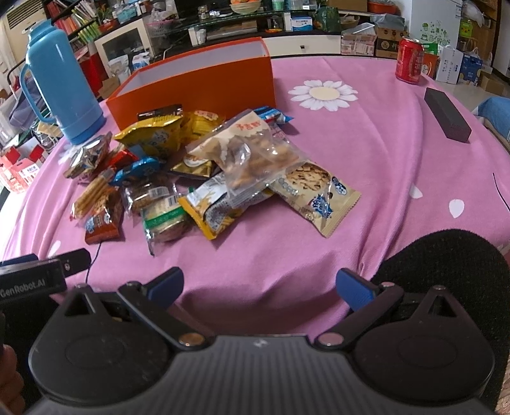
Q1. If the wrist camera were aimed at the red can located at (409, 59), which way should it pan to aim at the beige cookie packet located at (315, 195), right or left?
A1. left

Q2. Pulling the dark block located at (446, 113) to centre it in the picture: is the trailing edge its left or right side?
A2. right

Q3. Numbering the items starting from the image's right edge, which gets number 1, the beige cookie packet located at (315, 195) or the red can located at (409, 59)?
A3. the red can

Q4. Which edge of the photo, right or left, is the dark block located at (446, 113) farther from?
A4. left

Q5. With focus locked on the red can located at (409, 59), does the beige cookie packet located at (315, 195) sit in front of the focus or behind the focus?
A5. in front of the focus

